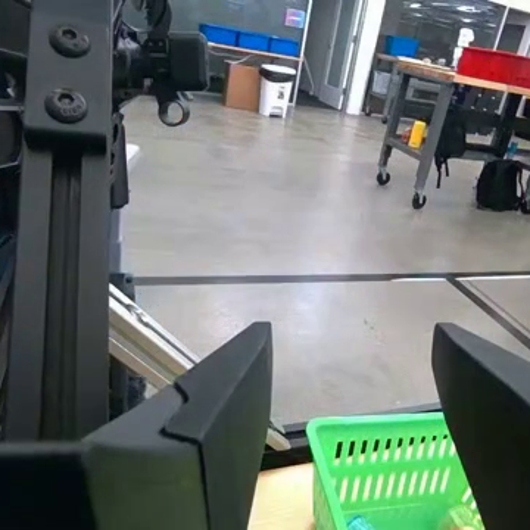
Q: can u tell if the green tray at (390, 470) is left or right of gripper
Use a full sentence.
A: To grasp the green tray at (390, 470), the jaws have to slide right.
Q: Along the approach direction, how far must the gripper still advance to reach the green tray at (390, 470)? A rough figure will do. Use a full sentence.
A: In the pointing direction, the distance still to close between the jaws and the green tray at (390, 470) is 13 cm.
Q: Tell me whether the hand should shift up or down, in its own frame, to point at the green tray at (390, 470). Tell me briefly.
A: Go down.
